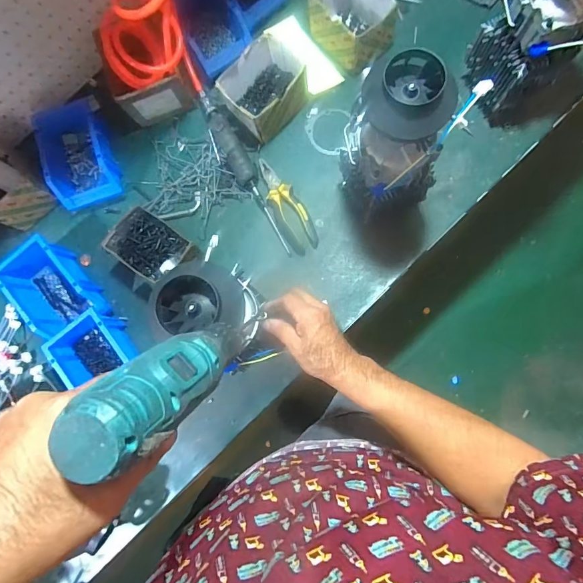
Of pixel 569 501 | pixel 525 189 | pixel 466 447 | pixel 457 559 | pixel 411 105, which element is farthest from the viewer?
pixel 525 189

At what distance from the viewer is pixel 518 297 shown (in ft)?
4.49

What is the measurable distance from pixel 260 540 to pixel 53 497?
0.16m

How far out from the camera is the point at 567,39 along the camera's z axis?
1.772 feet

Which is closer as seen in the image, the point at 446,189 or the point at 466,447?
the point at 466,447

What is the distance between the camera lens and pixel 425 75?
422mm

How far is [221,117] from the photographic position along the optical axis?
2.523 feet

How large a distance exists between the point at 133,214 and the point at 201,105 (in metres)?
0.27

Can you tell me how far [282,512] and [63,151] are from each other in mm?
802

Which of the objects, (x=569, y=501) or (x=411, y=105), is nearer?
(x=569, y=501)

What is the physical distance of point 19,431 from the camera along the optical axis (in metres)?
0.22

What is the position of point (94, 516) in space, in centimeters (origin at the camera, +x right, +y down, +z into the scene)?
(-11.1, 12.7, 22.2)

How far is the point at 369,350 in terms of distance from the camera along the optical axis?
140.0cm

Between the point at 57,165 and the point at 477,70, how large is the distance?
82.0 cm

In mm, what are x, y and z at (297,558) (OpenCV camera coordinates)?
(4, 162, 232)

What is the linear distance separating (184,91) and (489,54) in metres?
0.56

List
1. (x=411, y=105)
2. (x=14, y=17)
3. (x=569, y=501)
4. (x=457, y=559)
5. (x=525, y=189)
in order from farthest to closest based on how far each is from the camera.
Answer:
(x=525, y=189), (x=14, y=17), (x=411, y=105), (x=569, y=501), (x=457, y=559)

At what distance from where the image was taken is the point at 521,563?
0.20 metres

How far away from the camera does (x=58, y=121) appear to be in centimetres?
77.2

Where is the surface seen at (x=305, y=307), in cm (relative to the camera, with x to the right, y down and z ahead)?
(1.8, 2.0, 48.1)

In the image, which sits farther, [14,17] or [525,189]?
[525,189]

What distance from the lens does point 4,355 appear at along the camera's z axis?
77.5 cm

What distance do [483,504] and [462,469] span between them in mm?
35
